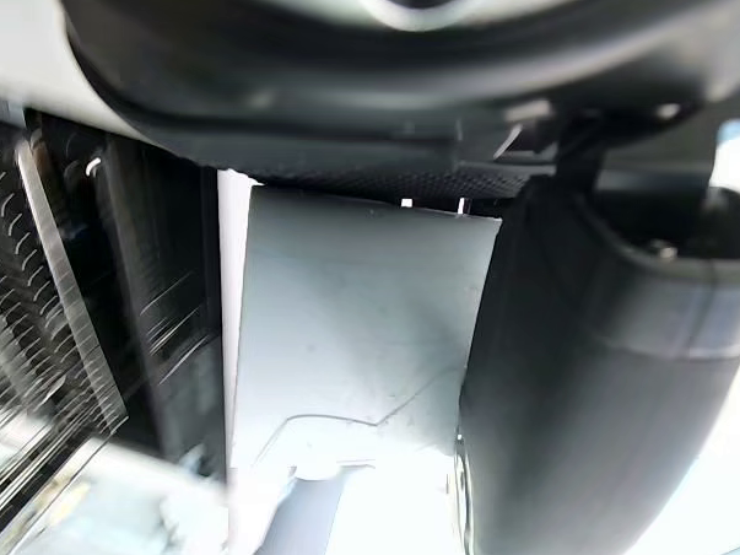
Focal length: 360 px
Point 297,77 has a depth from the camera of 0.044 m.
The distance from the camera to point 584,86 is 0.040 m.
Point 242,418 lies at roughly 0.090 m from the camera.
Straight-line distance, point 584,86 to point 242,418: 0.093 m.
